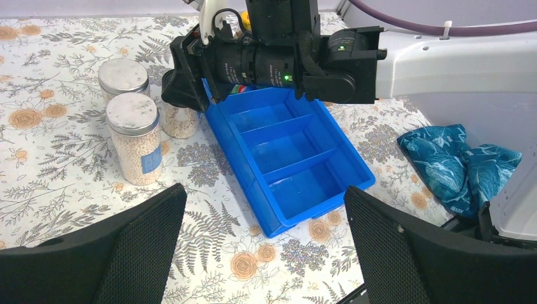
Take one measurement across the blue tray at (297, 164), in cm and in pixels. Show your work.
Physical size ≈ 20.4 cm
Edge pixels: (236, 175), (337, 124)
Size in pixels = √((337 - 236)² + (175 - 124)²) = 113 px
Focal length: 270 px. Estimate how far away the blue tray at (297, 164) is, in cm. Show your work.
Depth = focal length × physical size / size in pixels = 270 × 20.4 / 113 = 48.7 cm
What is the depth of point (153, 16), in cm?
63.3
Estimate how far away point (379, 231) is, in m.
0.10
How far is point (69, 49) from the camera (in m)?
0.51
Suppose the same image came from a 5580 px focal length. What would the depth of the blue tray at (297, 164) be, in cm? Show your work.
Depth = focal length × physical size / size in pixels = 5580 × 20.4 / 113 = 1007.4 cm
